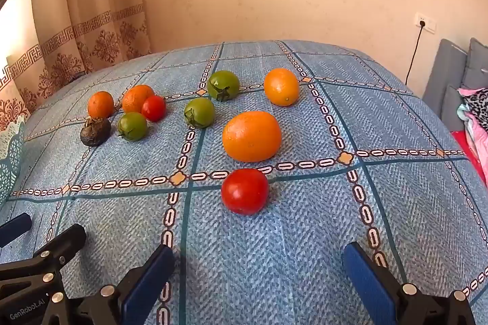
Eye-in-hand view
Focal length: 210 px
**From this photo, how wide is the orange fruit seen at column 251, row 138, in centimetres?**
Something like 4.0 cm.

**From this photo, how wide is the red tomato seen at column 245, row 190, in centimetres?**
Something like 2.7 cm.

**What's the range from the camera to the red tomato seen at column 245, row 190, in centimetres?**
Estimated at 11.3 cm.

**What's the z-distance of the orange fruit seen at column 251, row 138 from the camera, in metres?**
Close to 0.131 m.

